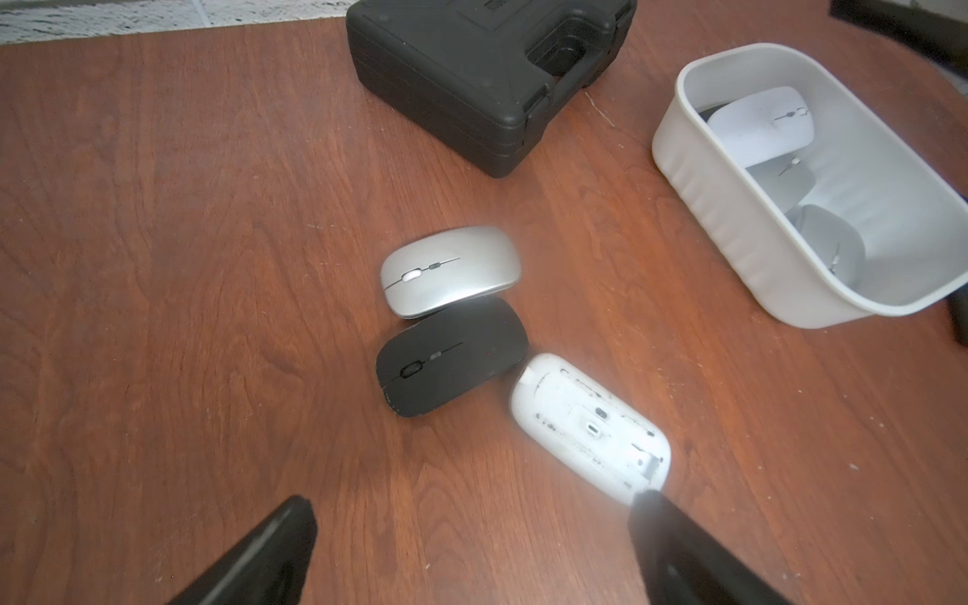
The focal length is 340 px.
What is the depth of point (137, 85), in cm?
33.0
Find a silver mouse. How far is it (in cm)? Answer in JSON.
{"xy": [462, 263], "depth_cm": 25.8}
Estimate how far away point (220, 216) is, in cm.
28.4
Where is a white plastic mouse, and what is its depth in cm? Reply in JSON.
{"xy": [761, 127], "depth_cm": 29.8}
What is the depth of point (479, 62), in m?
0.28
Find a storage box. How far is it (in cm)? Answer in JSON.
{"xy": [879, 185], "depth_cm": 30.3}
